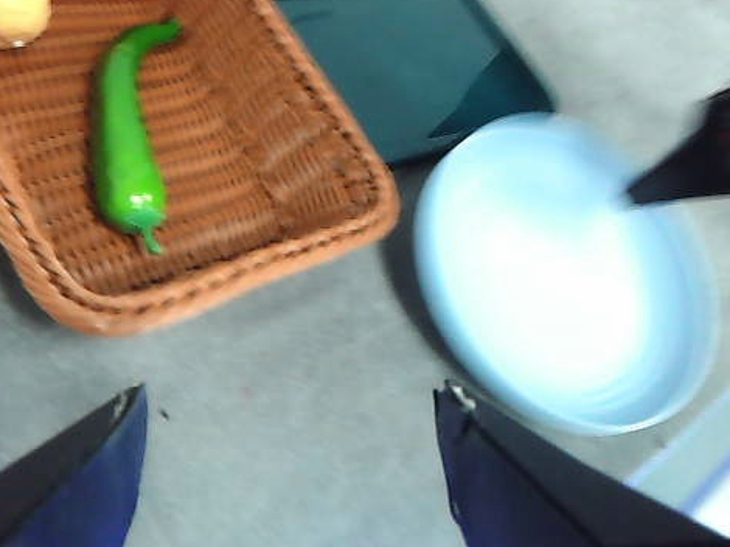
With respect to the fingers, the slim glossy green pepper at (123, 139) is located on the left.
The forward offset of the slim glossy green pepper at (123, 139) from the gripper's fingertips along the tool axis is 0.227 m.
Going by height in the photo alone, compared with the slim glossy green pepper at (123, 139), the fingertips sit lower.
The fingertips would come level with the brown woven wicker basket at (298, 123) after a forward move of 0.278 m.
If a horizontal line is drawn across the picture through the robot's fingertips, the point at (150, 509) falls below it.
